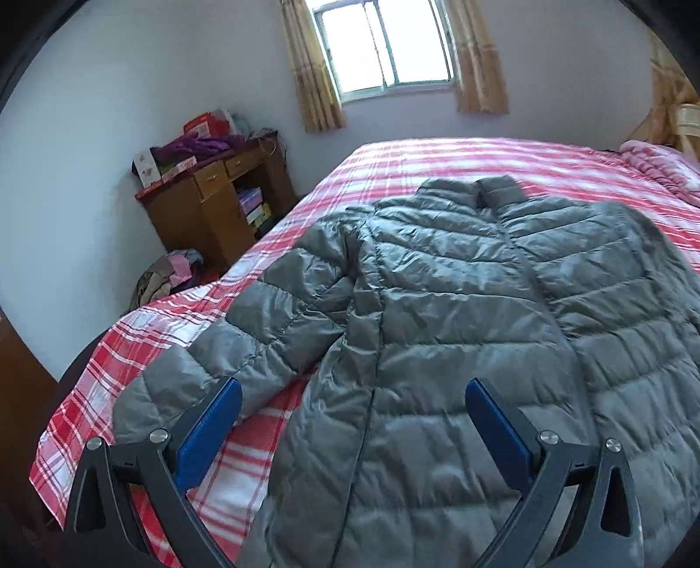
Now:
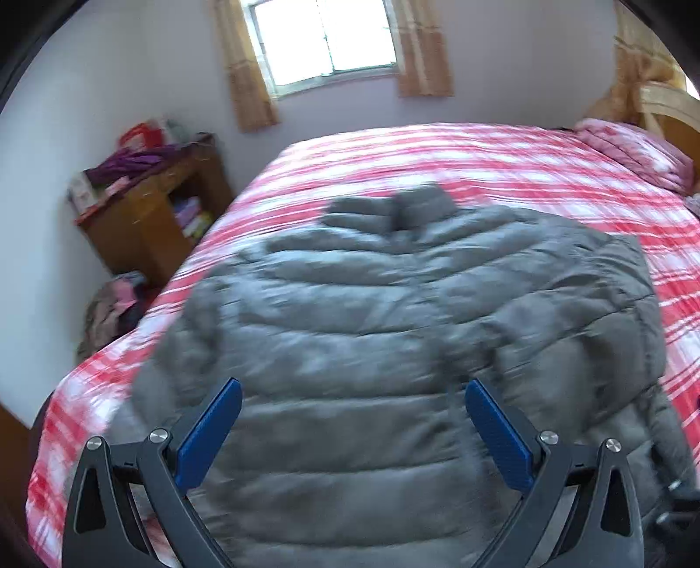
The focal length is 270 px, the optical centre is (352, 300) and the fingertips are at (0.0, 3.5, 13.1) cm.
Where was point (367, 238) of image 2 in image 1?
[461, 207]
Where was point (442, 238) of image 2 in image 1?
[519, 213]
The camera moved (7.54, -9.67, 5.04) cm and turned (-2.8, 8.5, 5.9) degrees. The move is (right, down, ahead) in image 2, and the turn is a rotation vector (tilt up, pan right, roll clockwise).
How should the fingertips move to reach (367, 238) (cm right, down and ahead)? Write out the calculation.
Same point in image 1: (461, 207)
Lens distortion: too large to triangulate
Depth by eye ≈ 32.8 cm
Right of the camera = (x - centre x) × depth / focal length = (367 - 352) × 32.8 / 270 = 1.8 cm
Down from the camera = (y - centre y) × depth / focal length = (238 - 300) × 32.8 / 270 = -7.5 cm
From the fingertips = (right, down, depth) - fingertips = (1.8, -7.5, 32.8) - (0.0, 3.5, 13.1) = (1.8, -11.0, 19.7) cm
Is that point where the fingertips would close? no
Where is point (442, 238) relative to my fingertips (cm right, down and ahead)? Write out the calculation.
Same point in image 1: (519, 213)
Lens distortion: too large to triangulate
Depth by eye ≈ 31.3 cm
Right of the camera ≈ 11.0 cm
Down from the camera ≈ -7.6 cm
From the fingertips = (right, down, depth) - fingertips = (11.0, -7.6, 31.3) - (0.0, 3.5, 13.1) = (11.0, -11.1, 18.2) cm
Is that point where the fingertips would close? no
